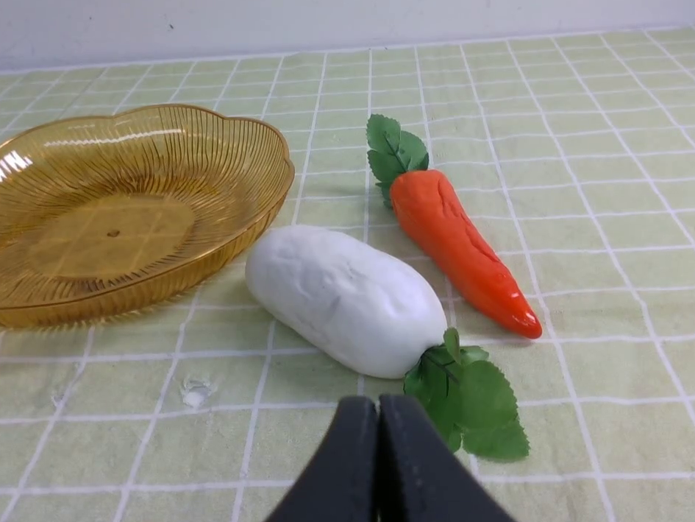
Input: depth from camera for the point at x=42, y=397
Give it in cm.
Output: 32.8
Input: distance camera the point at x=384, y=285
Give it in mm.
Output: 299
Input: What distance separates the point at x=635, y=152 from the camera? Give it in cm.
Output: 48.7
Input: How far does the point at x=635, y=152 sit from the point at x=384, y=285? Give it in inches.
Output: 11.2
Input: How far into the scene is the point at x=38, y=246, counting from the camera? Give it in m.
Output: 0.442
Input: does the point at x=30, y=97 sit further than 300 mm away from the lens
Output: Yep.
